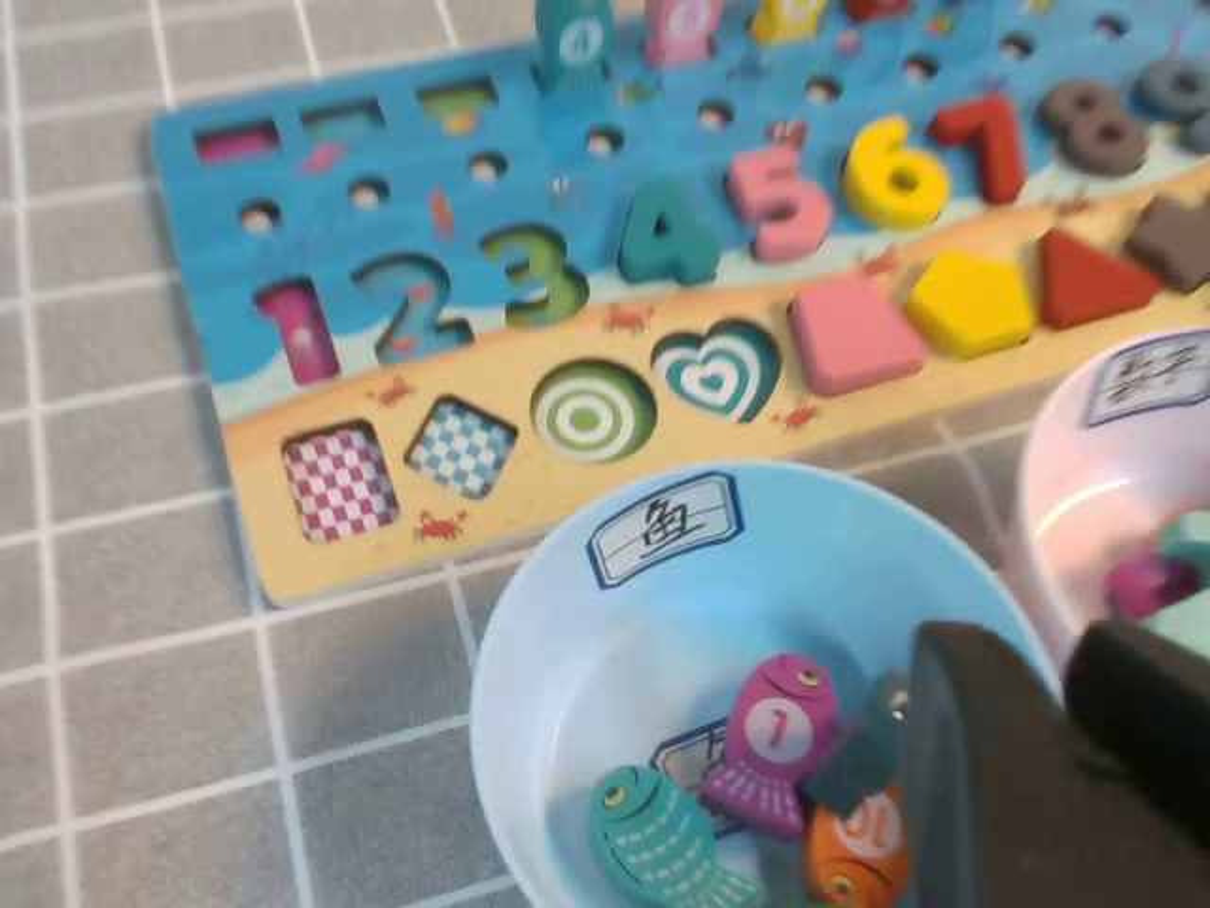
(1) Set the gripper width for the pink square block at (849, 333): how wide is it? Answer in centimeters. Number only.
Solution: 3.2
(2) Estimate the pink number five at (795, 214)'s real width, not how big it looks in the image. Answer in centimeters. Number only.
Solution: 2.5
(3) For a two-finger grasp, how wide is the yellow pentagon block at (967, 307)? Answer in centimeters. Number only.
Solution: 3.6
